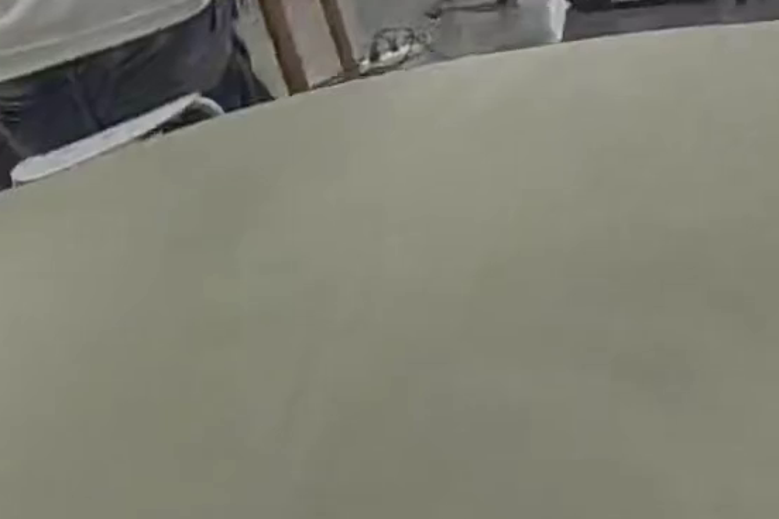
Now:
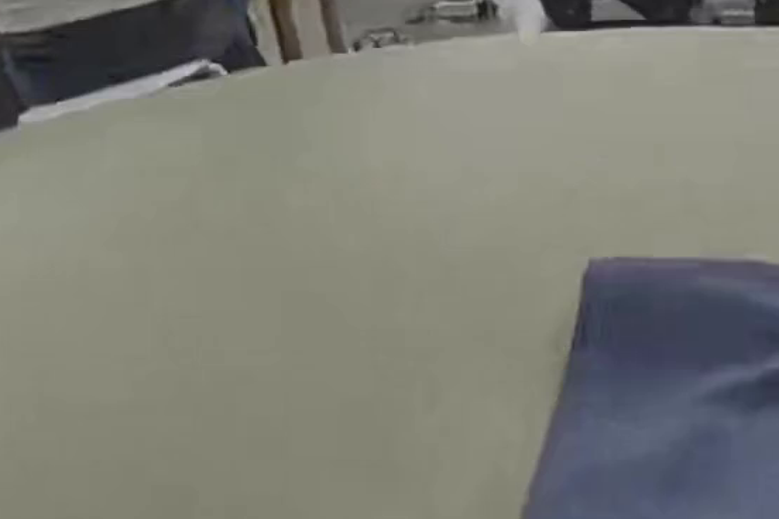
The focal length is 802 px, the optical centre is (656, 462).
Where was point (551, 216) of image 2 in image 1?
[473, 314]
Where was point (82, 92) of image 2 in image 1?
[72, 140]
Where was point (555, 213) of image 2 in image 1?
[478, 309]
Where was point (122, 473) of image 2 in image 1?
out of view
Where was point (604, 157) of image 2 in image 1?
[547, 221]
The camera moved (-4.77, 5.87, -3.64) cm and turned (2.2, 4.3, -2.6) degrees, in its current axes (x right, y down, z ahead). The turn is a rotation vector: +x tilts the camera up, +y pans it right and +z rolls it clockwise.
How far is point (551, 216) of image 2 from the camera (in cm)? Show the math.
In image 1: (473, 314)
Lens distortion: too large to triangulate
Estimated depth ≈ 34.8 cm
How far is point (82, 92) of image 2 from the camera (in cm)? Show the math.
In image 1: (72, 140)
Lens distortion: too large to triangulate
Estimated depth ≈ 85.4 cm
